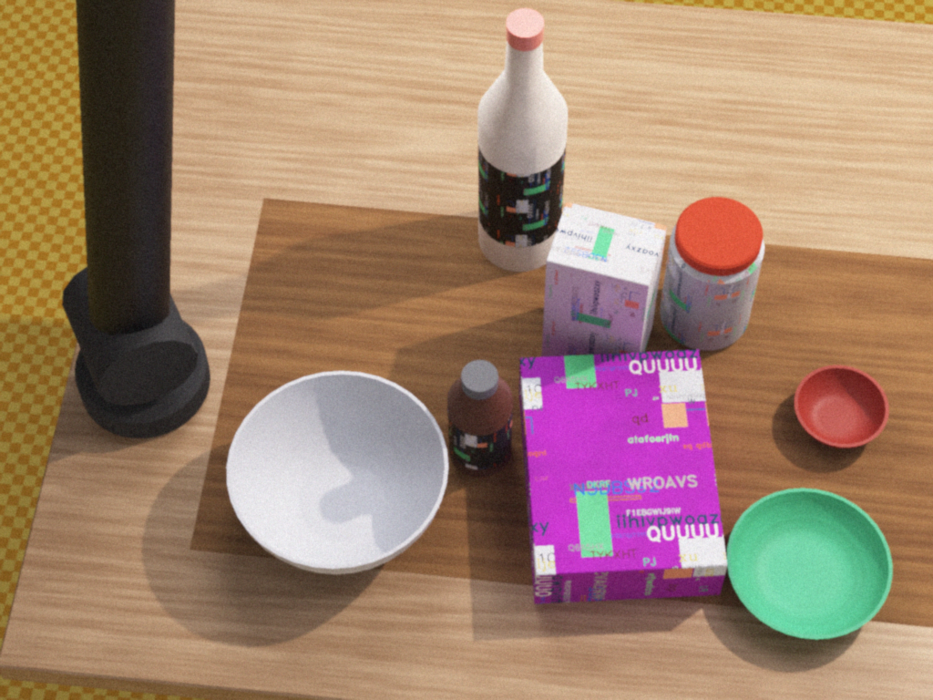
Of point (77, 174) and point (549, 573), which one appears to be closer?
point (549, 573)

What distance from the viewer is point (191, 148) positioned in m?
1.82

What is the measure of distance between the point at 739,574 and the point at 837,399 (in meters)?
0.20

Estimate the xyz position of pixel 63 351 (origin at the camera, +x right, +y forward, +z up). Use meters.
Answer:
(-0.535, 2.527, -0.002)

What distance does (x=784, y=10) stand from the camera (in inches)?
110.99

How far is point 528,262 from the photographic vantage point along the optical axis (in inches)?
68.26

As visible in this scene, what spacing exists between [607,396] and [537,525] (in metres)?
0.14

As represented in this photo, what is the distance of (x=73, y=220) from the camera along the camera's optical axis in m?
2.64

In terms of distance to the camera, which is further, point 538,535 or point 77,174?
point 77,174

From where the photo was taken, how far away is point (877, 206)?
1.78m

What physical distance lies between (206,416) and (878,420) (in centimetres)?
58.5

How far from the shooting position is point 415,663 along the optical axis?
61.07 inches

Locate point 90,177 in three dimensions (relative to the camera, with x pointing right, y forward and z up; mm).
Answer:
(-279, 1412, 128)

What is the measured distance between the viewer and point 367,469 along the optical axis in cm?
163.8

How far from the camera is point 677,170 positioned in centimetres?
180.4

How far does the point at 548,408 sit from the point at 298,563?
0.25 meters

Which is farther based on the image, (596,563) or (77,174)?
(77,174)
